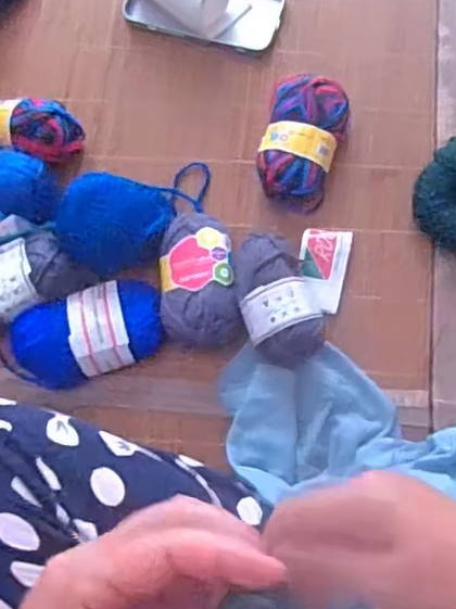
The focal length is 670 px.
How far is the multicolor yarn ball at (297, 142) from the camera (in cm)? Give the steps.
Edges: (324, 77), (286, 205)
Real size: about 11.6 cm
Size in pixels = sqrt((324 - 286)^2 + (205 - 77)^2) = 134 px
Distance from the camera = focal length * real size / size in pixels = 670 * 11.6 / 134 = 58.0 cm
